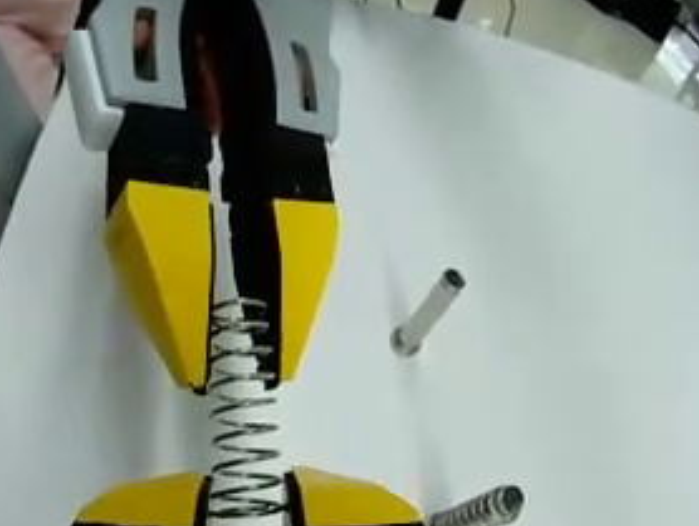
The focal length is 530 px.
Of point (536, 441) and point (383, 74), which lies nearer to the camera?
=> Point (536, 441) and point (383, 74) differ in depth, and the closer of them is point (536, 441).
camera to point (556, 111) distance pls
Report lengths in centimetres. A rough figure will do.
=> In this image, the depth of point (556, 111) is roughly 53 cm.
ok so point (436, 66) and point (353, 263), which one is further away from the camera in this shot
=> Checking point (436, 66) against point (353, 263), the farther from the camera turns out to be point (436, 66).
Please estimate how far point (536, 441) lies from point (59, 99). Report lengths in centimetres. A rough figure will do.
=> A string stretched from point (536, 441) to point (59, 99) would measure 37 cm.
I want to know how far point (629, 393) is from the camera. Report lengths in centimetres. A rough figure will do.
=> The camera depth at point (629, 393) is 31 cm.
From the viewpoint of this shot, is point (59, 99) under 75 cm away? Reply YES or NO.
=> YES
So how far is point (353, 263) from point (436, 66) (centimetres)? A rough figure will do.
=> Point (353, 263) and point (436, 66) are 29 cm apart.
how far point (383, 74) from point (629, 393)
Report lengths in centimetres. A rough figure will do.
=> Going straight from point (383, 74) to point (629, 393) covers 33 cm.
